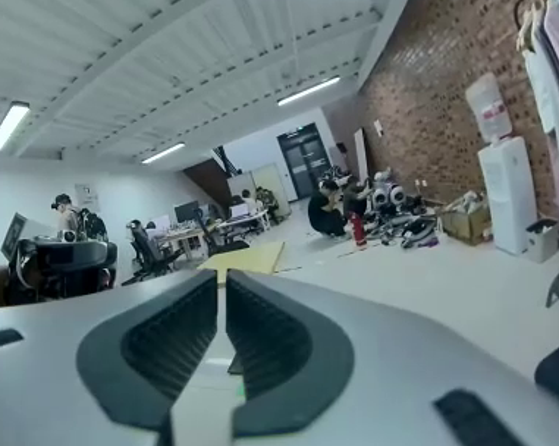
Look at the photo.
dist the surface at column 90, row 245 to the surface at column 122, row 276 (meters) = 4.52
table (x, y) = column 244, row 260
